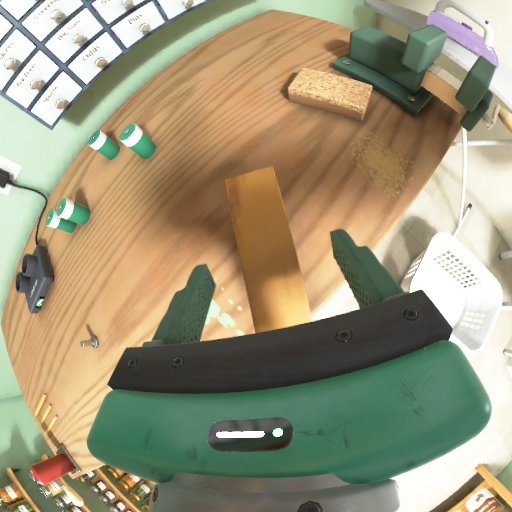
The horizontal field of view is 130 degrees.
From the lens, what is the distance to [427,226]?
40.00 inches

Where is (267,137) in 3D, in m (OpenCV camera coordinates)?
(0.015, -0.157, 0.270)

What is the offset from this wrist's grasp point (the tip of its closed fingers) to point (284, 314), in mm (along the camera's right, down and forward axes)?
(10, 37, -6)

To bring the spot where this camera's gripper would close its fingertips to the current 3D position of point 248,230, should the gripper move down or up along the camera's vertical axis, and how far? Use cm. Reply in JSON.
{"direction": "up", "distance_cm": 2.1}

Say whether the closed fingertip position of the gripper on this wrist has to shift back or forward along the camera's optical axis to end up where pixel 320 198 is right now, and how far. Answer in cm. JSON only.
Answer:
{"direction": "forward", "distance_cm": 9.0}

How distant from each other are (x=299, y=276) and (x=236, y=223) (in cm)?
6.0

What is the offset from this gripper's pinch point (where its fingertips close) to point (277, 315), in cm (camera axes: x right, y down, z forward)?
(0.5, 3.7, -0.5)

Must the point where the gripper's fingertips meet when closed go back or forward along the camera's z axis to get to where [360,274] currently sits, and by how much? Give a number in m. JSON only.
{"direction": "back", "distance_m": 0.058}

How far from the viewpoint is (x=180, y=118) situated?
12.32 inches

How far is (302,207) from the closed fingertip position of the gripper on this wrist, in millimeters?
116

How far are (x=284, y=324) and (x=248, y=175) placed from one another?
0.115 m

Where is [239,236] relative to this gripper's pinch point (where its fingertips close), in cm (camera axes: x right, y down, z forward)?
(-2.1, -1.7, 1.0)

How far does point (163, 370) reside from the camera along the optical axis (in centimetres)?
6.1

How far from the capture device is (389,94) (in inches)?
9.24

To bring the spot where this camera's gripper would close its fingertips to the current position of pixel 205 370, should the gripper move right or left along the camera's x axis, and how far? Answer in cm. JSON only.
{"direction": "left", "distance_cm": 2.4}

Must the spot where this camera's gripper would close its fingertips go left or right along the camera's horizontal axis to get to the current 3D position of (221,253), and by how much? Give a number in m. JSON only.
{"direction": "left", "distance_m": 0.049}

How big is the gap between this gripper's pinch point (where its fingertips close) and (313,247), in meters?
0.098

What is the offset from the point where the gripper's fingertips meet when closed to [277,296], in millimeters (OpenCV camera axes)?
(5, 25, -2)

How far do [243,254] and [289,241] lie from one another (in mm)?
34

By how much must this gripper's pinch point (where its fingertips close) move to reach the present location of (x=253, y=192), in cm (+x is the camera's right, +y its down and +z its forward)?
(-1.1, -5.1, 1.4)
